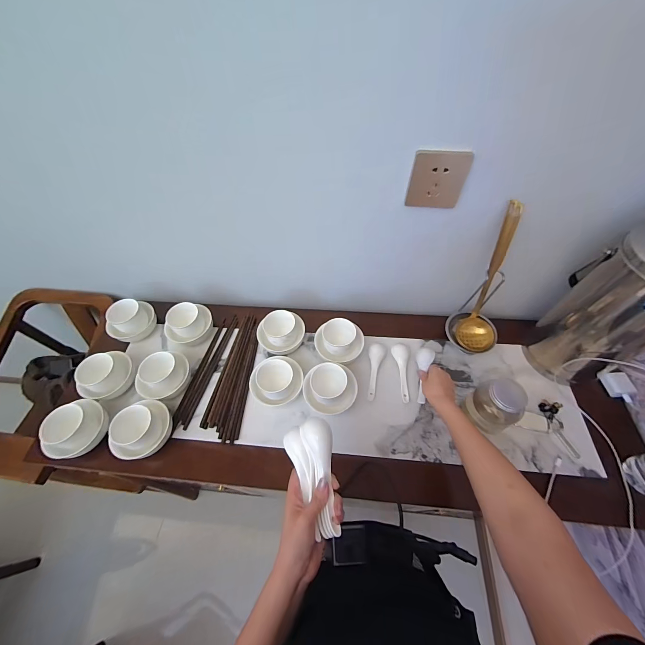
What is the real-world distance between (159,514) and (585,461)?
7.812 ft

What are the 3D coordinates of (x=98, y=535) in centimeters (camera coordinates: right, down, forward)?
(-138.0, 131.4, 176.5)

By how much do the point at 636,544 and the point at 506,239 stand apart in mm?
638

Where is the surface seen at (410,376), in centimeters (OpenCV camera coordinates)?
(19.2, 11.8, 62.6)

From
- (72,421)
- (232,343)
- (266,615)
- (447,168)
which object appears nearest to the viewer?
(266,615)

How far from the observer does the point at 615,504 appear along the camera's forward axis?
483 mm

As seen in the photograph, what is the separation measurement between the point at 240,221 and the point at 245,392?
579 millimetres

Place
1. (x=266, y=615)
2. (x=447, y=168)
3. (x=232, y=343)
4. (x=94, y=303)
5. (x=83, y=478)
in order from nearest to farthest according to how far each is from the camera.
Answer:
1. (x=266, y=615)
2. (x=447, y=168)
3. (x=232, y=343)
4. (x=94, y=303)
5. (x=83, y=478)

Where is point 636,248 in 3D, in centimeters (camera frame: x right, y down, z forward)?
(46.0, -10.8, 42.0)

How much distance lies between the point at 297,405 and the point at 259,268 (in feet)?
1.89

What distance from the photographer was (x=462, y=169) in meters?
0.45

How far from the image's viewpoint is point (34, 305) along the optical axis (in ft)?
2.81

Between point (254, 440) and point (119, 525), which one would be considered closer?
point (254, 440)

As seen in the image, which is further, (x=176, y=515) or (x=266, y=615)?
(x=176, y=515)

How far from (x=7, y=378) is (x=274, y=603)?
0.99 meters

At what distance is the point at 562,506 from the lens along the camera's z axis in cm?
52.2

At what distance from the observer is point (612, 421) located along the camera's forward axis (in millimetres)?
571

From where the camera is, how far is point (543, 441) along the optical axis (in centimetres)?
54.8

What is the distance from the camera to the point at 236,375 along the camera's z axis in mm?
646

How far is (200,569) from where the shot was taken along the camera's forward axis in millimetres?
1695

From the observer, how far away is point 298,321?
0.67 meters

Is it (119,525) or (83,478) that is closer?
(83,478)

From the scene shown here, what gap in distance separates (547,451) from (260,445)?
0.54m
